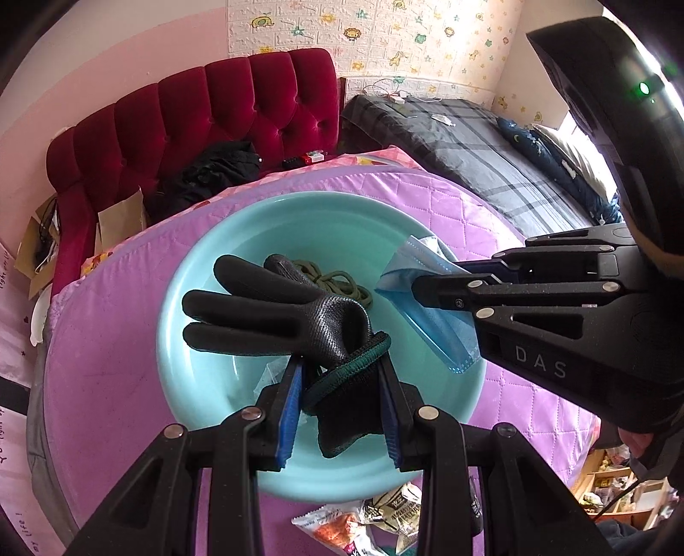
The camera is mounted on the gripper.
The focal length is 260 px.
[INFO] nearer to lens (the point at (233, 359) / the point at (308, 91)): The point at (233, 359).
[INFO] sensor-to-point at (354, 117) distance: 1.101 metres.
[INFO] nearer to lens (the point at (417, 78) / the point at (213, 91)): The point at (213, 91).
[INFO] the point at (532, 173) vs the point at (232, 349) farther: The point at (532, 173).
